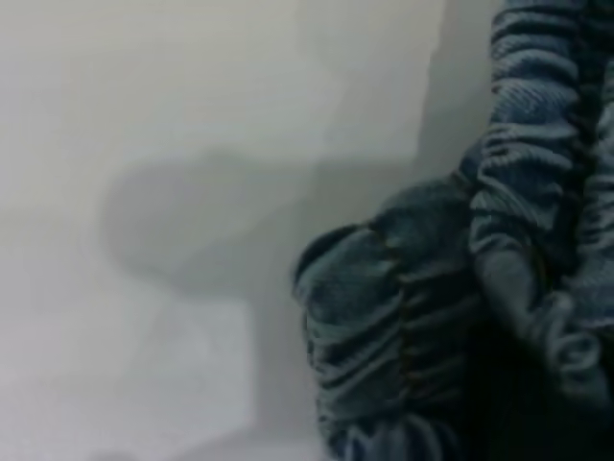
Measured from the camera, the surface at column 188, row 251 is 121 millimeters away.
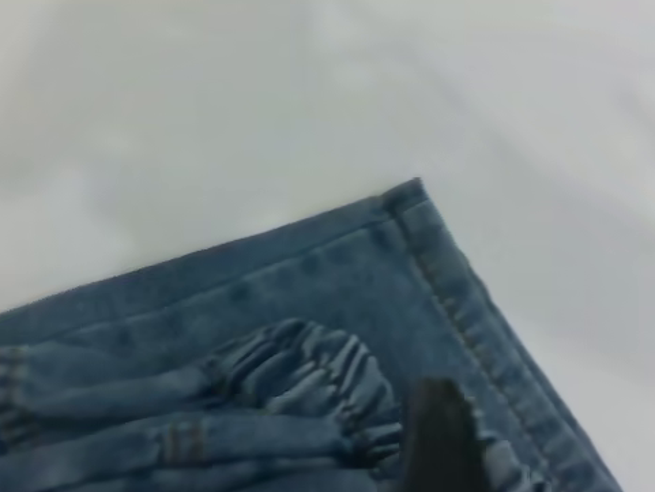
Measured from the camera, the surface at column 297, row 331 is 287 millimeters away.
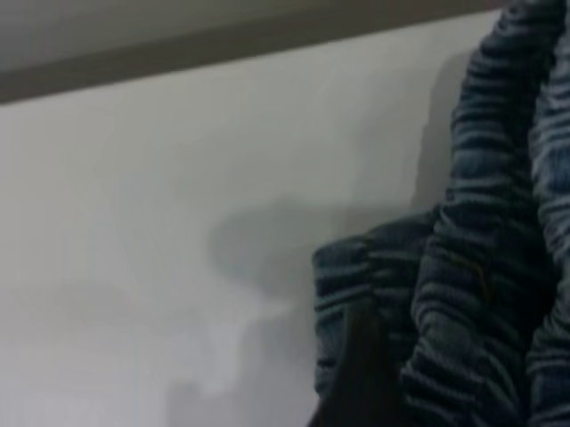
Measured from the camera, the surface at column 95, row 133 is 190 millimeters away.
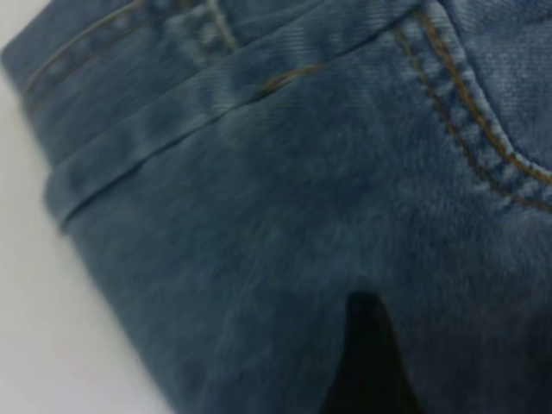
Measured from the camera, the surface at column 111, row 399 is 175 millimeters away.
